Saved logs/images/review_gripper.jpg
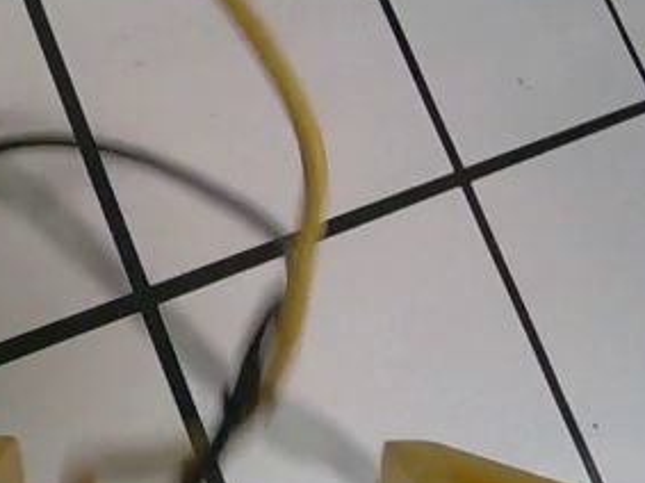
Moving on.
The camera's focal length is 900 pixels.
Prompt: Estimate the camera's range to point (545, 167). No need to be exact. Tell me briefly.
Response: 10 in, roughly.

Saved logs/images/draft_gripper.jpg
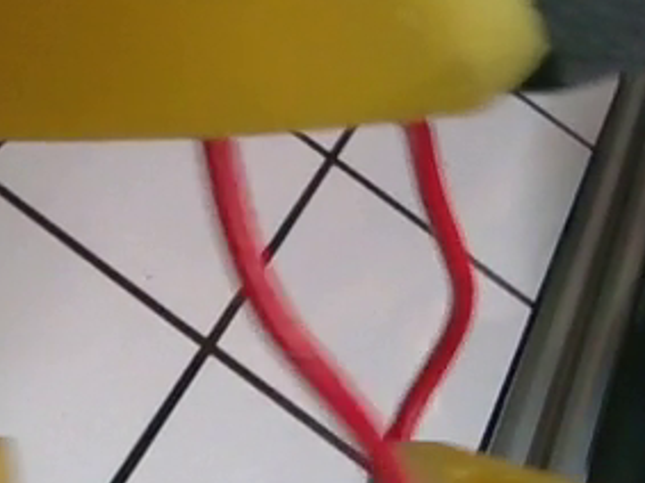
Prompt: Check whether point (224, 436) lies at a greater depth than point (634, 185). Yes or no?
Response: no

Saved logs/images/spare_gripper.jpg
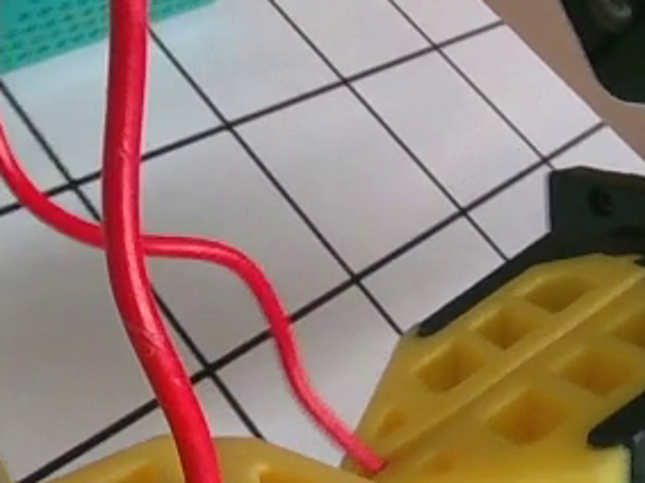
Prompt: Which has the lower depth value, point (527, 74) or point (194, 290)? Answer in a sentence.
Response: Point (194, 290) is in front.

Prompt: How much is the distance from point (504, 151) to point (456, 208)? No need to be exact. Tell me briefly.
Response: Around 3 in.

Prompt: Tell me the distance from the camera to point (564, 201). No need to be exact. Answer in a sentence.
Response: It's about 8 in away.

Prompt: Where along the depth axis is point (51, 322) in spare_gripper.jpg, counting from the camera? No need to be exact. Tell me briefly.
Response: 13 in, roughly.

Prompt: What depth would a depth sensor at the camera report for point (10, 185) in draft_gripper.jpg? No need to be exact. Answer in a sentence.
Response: I'd estimate 12 in.

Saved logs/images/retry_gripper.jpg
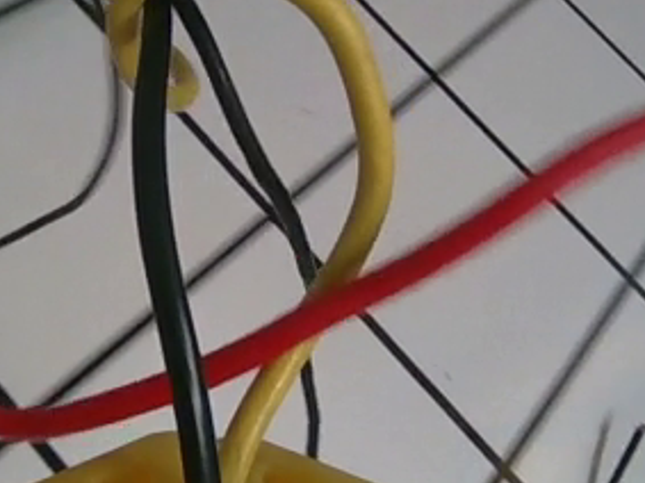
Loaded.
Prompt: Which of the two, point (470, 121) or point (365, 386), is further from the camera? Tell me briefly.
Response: Looks like point (470, 121).

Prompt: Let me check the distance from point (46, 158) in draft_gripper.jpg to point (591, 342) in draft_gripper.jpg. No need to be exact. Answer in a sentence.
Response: That's roughly 9 in.

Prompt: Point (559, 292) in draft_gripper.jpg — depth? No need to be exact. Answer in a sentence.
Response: I'd say 15 in.

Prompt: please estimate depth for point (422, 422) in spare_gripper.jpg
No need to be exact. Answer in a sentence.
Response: It's 6 in away.

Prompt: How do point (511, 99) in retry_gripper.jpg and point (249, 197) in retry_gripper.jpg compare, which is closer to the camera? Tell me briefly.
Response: Point (249, 197) in retry_gripper.jpg.

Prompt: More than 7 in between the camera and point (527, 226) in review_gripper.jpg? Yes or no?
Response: yes

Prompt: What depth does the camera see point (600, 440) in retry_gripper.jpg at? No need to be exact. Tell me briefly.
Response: Around 12 in.

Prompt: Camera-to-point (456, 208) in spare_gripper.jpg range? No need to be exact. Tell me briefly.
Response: Estimated at 20 in.

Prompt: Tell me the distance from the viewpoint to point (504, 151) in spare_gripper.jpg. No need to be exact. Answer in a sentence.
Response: The camera is 22 in from point (504, 151) in spare_gripper.jpg.

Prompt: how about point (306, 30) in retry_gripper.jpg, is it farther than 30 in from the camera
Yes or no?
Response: no

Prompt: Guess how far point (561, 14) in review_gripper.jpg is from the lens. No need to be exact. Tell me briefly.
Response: Approximately 11 in.

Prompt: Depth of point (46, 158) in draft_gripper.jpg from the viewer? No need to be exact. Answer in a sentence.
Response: It's 12 in away.

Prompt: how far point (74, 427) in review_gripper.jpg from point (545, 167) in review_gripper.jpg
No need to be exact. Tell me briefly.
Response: Best guess: 6 in.

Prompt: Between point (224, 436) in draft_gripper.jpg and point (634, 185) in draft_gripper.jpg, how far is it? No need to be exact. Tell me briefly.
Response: Close to 9 in.

